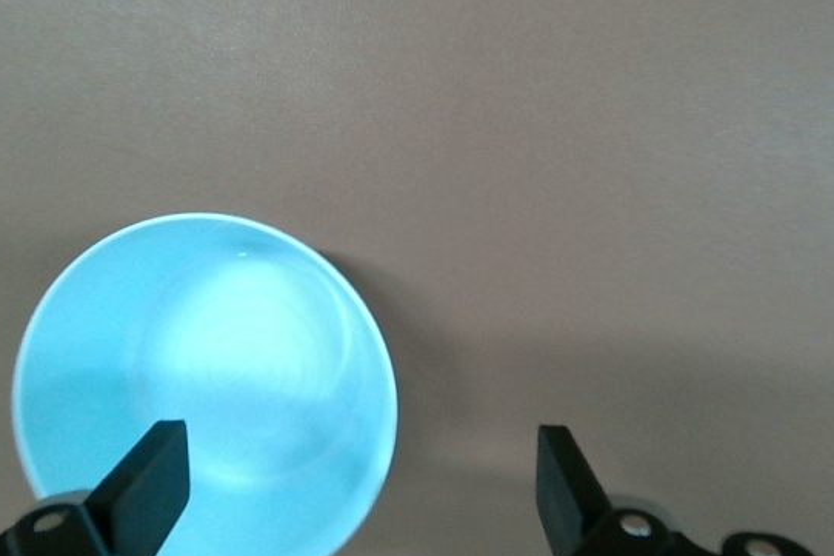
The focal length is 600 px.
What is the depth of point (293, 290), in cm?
21.7
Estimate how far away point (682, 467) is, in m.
0.217
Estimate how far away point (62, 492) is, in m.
0.186
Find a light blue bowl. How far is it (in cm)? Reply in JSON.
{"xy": [210, 321], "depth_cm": 22.1}
